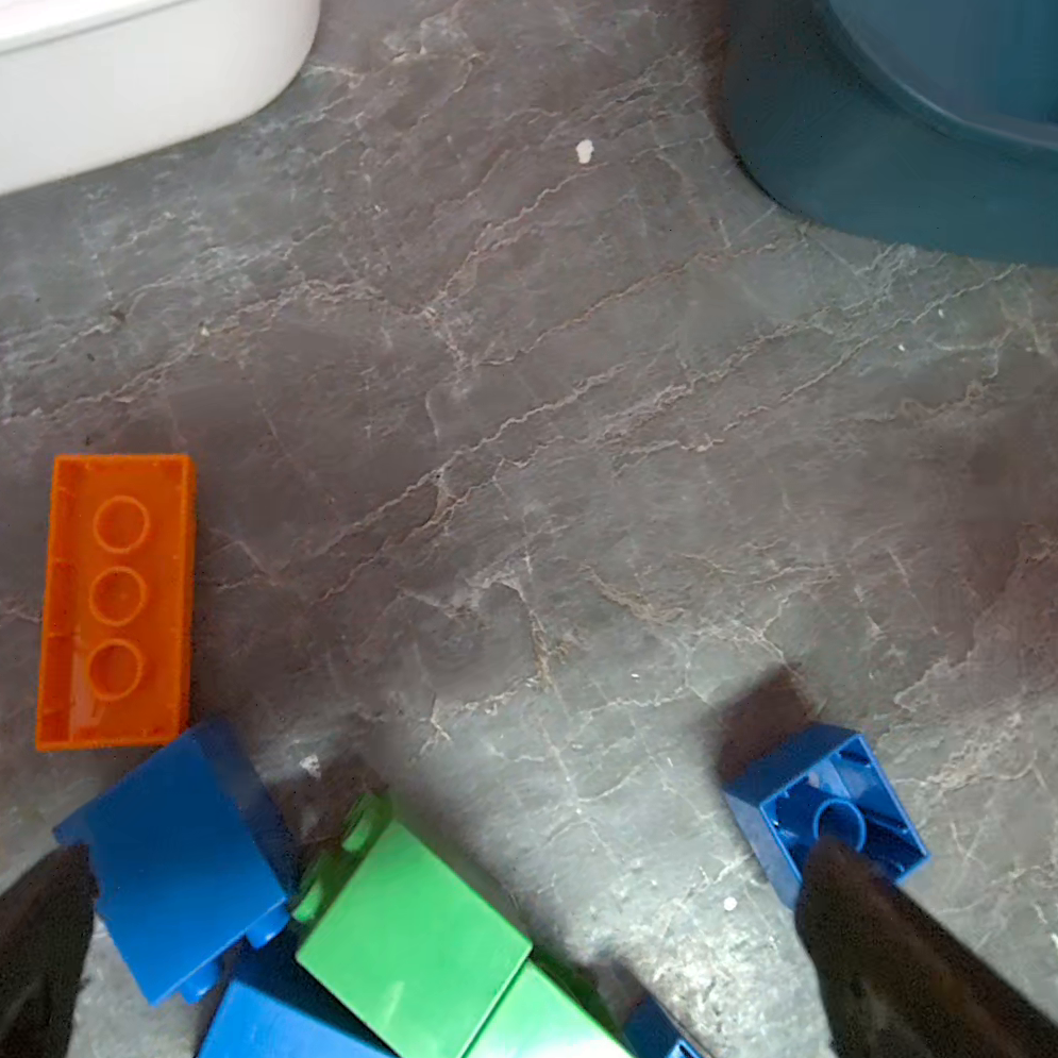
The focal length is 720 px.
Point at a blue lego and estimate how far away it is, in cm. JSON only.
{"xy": [181, 835], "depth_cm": 14.7}
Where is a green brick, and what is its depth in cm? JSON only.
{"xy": [407, 945], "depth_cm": 14.8}
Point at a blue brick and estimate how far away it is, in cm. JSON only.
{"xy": [287, 1056], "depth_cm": 14.2}
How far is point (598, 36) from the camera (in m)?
0.227
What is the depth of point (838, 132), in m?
0.180
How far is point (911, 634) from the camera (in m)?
0.205
